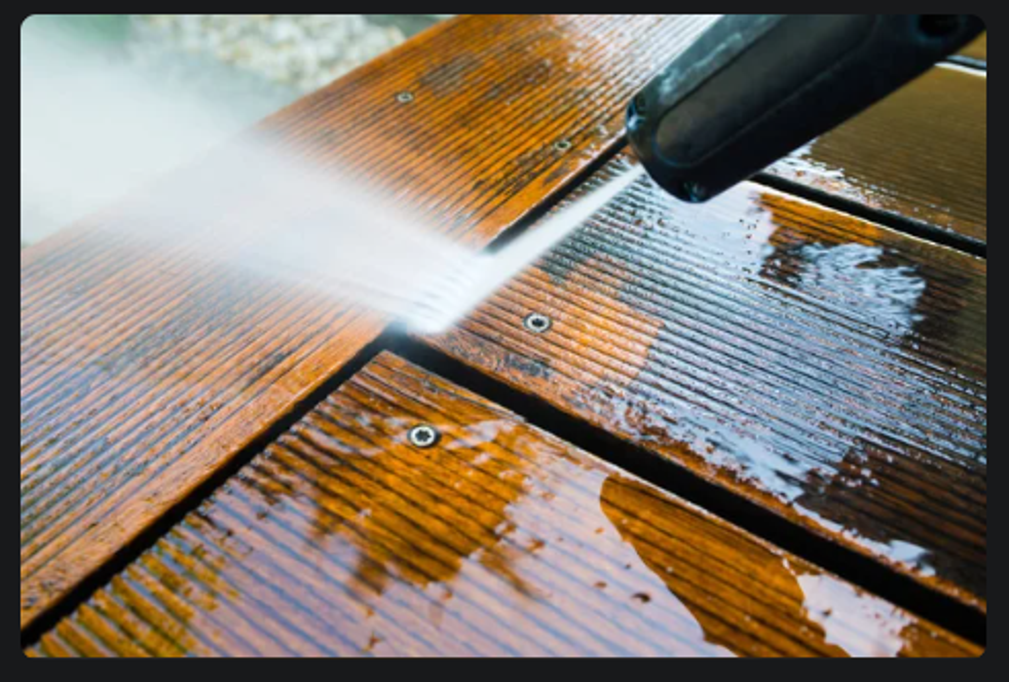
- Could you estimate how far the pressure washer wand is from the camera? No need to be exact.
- It's 296 mm away.
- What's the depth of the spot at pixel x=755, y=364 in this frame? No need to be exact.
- It's 423 mm away.
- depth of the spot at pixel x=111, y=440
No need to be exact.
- Maybe 400 mm.
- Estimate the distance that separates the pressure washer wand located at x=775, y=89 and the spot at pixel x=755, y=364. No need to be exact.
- They're about 171 mm apart.
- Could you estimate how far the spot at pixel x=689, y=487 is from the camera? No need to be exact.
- 383 mm from the camera.
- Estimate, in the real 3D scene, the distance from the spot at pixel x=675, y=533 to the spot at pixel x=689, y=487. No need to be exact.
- 32 mm or so.
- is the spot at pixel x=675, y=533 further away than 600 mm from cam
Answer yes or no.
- no
